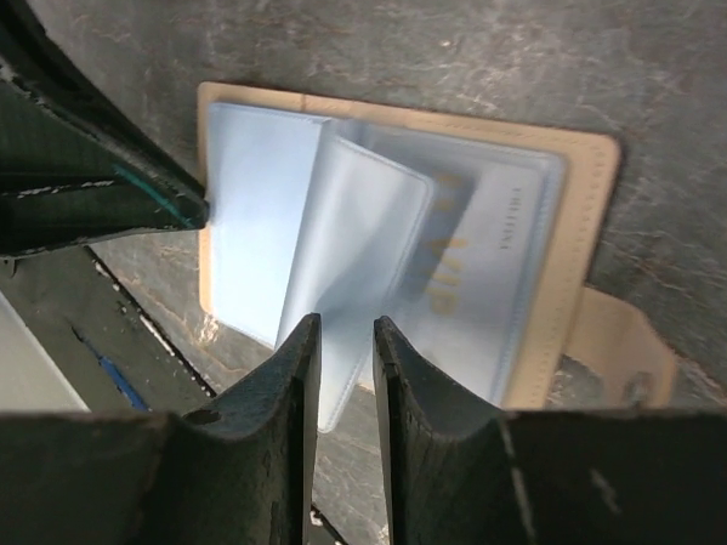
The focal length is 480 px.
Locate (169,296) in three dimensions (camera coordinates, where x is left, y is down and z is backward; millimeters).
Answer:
(102, 13, -248)

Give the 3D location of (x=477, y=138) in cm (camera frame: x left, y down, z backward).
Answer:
(-3.4, -3.9, -14.1)

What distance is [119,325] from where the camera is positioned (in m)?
0.281

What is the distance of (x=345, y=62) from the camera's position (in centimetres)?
15.8

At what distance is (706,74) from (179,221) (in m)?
0.176

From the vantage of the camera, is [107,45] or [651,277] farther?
[107,45]

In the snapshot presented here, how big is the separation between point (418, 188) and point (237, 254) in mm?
92

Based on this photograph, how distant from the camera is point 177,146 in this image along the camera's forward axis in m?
0.213

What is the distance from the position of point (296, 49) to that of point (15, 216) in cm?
11.6

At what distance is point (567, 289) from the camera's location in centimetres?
13.5

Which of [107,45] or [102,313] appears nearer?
[107,45]

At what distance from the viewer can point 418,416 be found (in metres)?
0.074

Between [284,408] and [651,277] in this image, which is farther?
[651,277]

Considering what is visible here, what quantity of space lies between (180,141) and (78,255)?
128mm

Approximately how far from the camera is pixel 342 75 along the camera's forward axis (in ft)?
0.523

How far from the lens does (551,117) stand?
0.129 meters

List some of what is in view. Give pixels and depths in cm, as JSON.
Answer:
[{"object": "lifted sleeve", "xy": [361, 232], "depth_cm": 15.0}]

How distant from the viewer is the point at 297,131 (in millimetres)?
165
